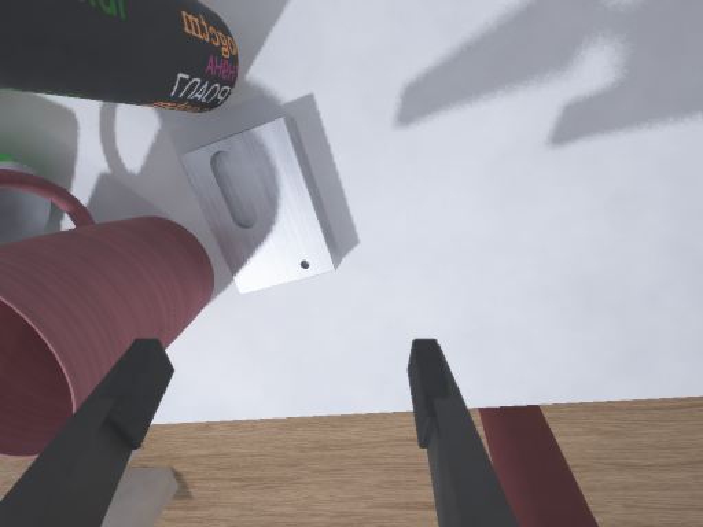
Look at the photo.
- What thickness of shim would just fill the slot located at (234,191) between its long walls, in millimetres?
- Approximately 16 millimetres.
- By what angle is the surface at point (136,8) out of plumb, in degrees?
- Approximately 0°.
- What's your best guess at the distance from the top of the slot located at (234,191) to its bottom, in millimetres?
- Approximately 6 millimetres.
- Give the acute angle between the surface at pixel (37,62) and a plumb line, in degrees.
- Approximately 0°.
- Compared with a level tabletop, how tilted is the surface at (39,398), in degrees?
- Approximately 89°.
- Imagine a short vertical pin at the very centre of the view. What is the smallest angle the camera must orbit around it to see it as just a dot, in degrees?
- Approximately 21°.
